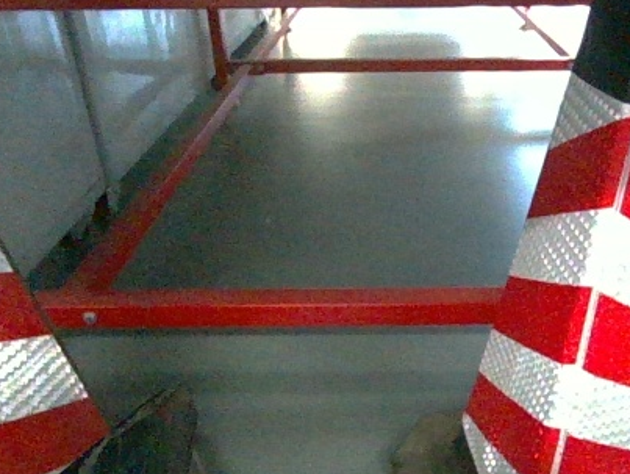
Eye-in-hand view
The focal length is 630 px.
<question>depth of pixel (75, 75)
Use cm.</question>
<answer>124.4 centimeters, roughly.</answer>
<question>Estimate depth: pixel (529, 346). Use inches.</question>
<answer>About 21.3 inches from the camera.</answer>
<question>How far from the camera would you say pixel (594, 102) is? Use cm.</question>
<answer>Around 44.0 centimeters.</answer>
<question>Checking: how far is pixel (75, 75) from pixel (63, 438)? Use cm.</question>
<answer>84.7 centimeters or so.</answer>
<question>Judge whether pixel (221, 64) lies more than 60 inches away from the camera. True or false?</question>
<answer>True</answer>
